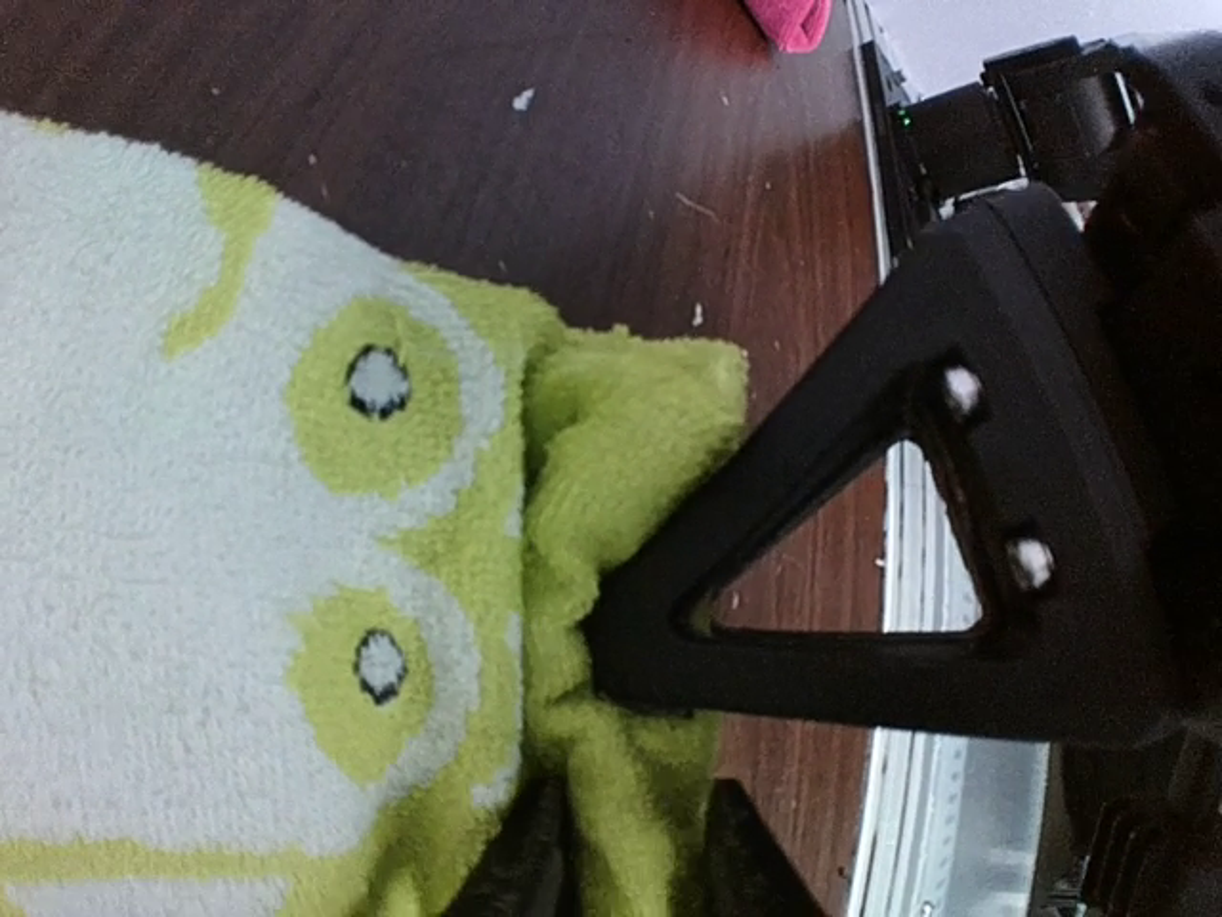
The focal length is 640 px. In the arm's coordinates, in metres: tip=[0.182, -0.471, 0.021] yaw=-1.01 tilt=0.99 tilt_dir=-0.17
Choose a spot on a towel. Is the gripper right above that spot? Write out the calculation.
Towel: pixel (325, 482)
Where the gripper would land: (634, 811)
Offset right in the picture ≈ -0.051 m
Offset up in the picture ≈ 0.045 m
Picture right, in the arm's axes = (cos(yaw), sin(yaw)) = (cos(-1.01), sin(-1.01)) = (0.532, -0.847)
Picture up, in the arm's axes = (-sin(yaw), cos(yaw)) = (0.847, 0.532)
Move = offset right × picture right + offset up × picture up = -0.051 × (0.532, -0.847) + 0.045 × (0.847, 0.532) = (0.011, 0.067) m
New position = tip + move = (0.182, -0.471) + (0.011, 0.067) = (0.193, -0.404) m
Length of the move = √(0.011² + 0.067²) = 0.068 m
Lined up (within 0.02 m)? 0.068 ≥ 0.02, so no
